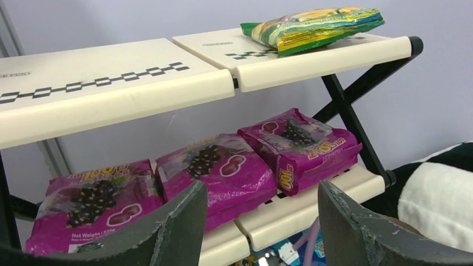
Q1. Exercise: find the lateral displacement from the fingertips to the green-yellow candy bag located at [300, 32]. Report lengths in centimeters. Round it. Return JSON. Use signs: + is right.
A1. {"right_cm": 4}

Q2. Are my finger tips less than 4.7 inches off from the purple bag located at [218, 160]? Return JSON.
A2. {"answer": false}

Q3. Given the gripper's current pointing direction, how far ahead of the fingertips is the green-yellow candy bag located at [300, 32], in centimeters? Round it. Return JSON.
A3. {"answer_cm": 21}

